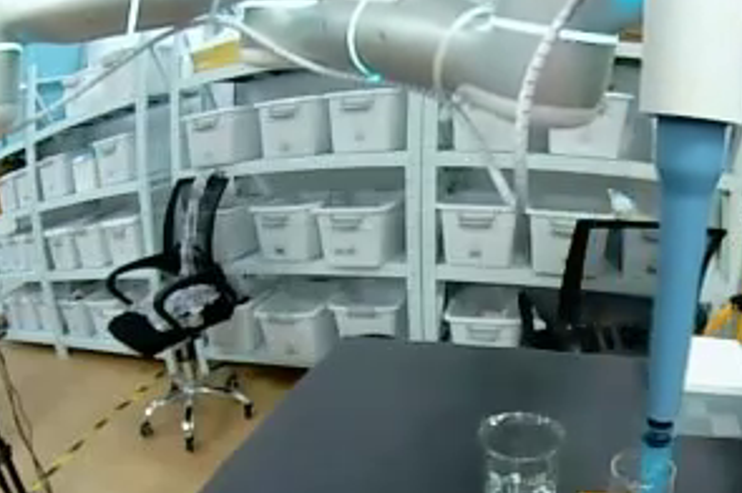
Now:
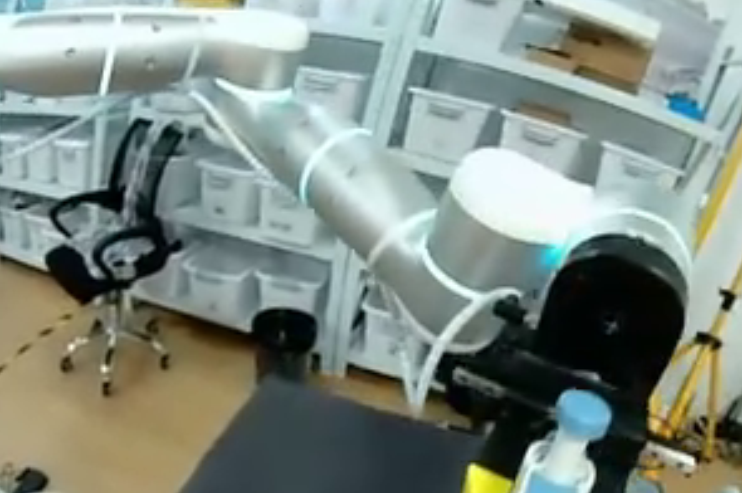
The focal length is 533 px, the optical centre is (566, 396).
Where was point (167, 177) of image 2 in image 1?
[220, 229]
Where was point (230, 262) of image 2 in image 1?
[300, 303]
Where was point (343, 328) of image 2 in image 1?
[428, 335]
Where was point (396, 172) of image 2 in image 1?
[448, 12]
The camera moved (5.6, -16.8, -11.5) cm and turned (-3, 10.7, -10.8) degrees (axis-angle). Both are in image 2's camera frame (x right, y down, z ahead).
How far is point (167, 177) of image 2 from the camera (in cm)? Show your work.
In image 1: (220, 229)
Lens distortion: too large to triangulate
Depth ≈ 155.3 cm
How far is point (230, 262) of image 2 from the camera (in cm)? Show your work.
In image 1: (300, 303)
Lens distortion: too large to triangulate
Depth ≈ 185.7 cm
